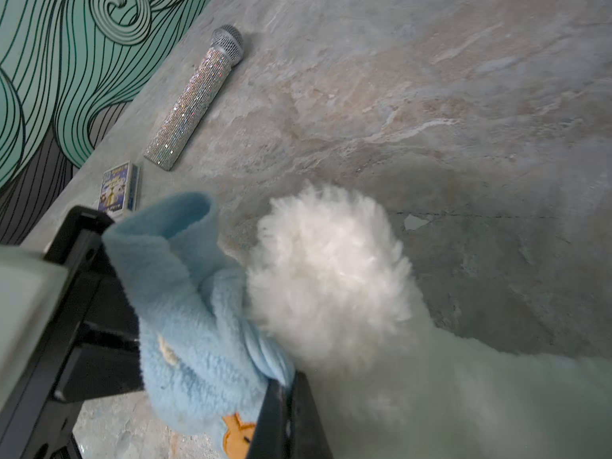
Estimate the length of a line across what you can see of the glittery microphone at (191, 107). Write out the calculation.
Physical span ≈ 22.5 cm
Edge pixels: (158, 165), (236, 29)
Span in pixels = √((236 − 158)² + (165 − 29)²) = 157 px
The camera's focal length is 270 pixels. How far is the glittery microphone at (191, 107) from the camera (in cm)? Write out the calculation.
Depth = focal length × physical span / span in pixels = 270 × 22.5 / 157 = 38.7 cm
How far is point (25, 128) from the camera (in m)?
0.471
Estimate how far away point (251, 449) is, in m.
0.062
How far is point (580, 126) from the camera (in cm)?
22.9
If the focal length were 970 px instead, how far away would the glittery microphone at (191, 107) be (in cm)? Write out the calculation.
Depth = focal length × physical span / span in pixels = 970 × 22.5 / 157 = 139.0 cm
